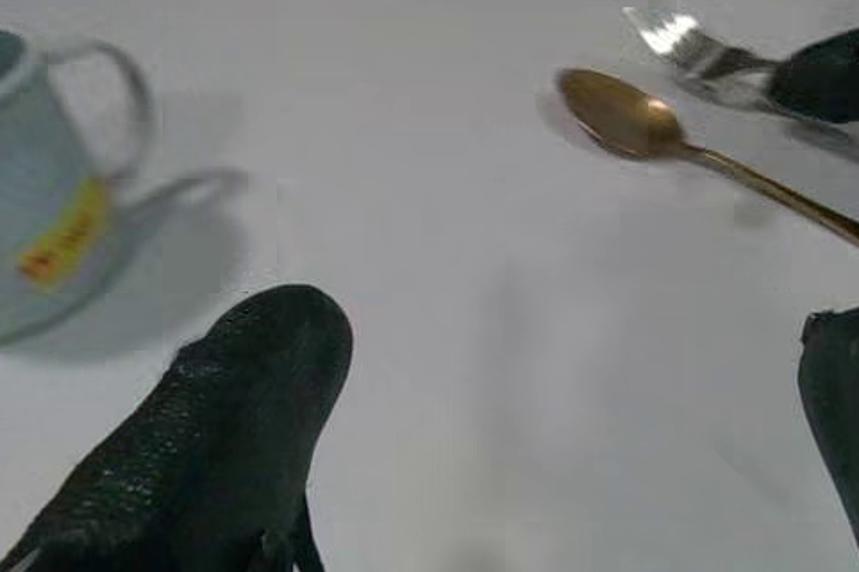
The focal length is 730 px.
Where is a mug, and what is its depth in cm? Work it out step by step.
Location: (27, 227)
Endpoints: (43, 45), (43, 324)
Size in the image = 324 - 45 = 279 px
Actual size ≈ 9.0 cm
Depth = focal length · actual size / size in the image = 730 · 9.0 / 279 = 23.5 cm
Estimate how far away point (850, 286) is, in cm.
23.8
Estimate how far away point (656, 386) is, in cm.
21.4
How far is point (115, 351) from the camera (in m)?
0.236
